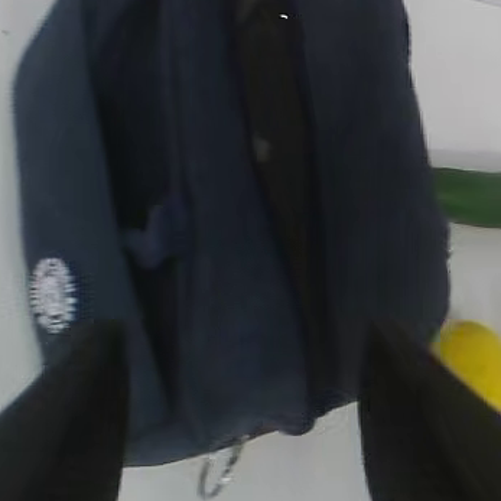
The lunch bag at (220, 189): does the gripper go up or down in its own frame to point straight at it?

down

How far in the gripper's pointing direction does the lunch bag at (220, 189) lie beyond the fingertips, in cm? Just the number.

13.3

